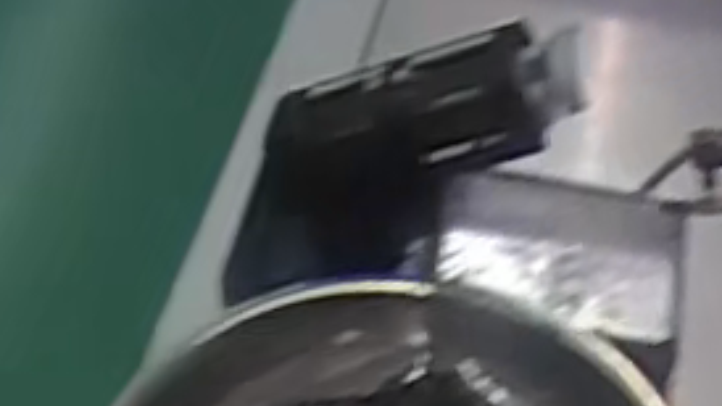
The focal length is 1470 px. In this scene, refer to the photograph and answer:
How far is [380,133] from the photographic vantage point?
48.4 centimetres

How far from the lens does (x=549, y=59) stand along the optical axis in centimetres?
47.7

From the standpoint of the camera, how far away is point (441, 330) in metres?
0.501

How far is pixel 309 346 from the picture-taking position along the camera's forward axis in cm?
50.4

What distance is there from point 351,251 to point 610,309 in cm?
9.8

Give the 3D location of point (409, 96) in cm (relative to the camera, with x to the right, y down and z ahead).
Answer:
(1.6, -3.4, 47.6)

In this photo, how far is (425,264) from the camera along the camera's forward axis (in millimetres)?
564

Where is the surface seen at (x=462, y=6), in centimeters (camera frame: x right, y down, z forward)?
(6.1, -11.7, 88.3)

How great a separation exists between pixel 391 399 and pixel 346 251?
0.219 feet

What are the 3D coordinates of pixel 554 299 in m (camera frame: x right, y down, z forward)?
(0.073, 0.036, 0.551)

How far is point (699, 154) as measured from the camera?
0.475m

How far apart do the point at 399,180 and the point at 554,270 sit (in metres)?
0.079

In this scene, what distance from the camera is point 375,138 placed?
19.14 inches

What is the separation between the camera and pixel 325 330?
50.6 cm

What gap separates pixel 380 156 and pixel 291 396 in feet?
0.286

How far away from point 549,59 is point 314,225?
104mm

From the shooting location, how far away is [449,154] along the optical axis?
509 mm
